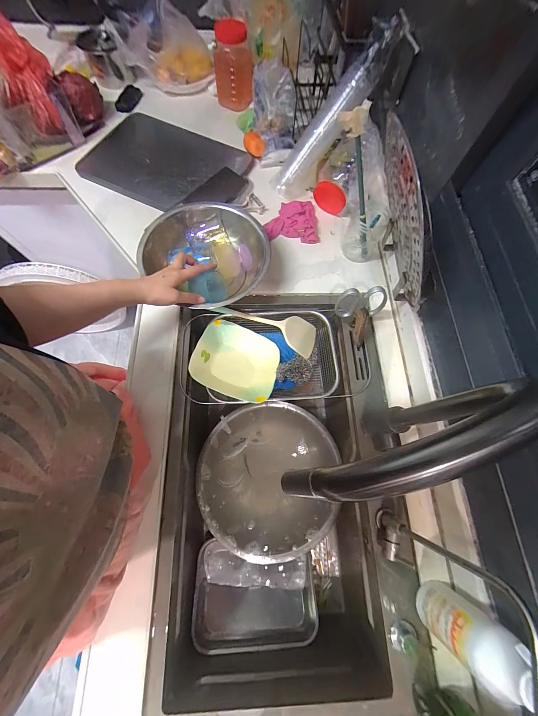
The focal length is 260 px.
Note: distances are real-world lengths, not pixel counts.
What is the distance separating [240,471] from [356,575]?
38.8 cm

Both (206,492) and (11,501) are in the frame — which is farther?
(206,492)

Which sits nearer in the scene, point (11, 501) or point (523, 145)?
point (11, 501)

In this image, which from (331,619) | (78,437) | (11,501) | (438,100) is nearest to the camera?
(11,501)

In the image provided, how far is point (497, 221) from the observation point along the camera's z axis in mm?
440

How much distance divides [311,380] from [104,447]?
1.451ft

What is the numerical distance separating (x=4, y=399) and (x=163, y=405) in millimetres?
348

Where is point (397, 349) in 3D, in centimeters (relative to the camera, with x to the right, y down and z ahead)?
(29.6, -2.0, 60.5)

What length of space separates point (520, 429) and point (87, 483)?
34.4cm

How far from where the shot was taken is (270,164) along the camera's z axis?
2.596 ft

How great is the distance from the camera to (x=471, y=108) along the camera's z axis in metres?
0.42

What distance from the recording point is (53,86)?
0.72 m

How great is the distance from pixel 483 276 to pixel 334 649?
0.76m

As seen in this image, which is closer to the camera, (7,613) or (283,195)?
(7,613)

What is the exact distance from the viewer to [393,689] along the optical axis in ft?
1.36

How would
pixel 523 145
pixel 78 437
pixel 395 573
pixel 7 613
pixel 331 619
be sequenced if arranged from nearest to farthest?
pixel 7 613
pixel 78 437
pixel 523 145
pixel 395 573
pixel 331 619

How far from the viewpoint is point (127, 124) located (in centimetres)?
82.6

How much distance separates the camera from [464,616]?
35.9 centimetres

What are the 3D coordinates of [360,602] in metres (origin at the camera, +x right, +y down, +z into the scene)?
(0.215, 0.573, 0.615)

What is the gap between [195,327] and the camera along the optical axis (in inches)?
23.82

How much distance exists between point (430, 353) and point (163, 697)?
739 millimetres

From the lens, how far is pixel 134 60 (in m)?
0.87

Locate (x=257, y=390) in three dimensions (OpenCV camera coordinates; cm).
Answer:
(-2.6, 7.0, 57.2)
